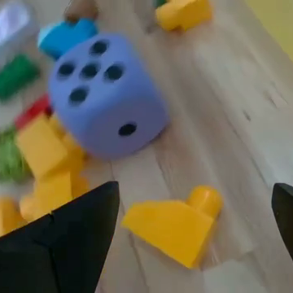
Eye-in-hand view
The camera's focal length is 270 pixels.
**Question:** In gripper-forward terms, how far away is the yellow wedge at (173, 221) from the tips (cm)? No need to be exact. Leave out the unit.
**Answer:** 7

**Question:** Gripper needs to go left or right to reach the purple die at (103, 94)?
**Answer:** left

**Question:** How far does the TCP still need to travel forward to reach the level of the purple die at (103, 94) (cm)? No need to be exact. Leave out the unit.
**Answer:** 10

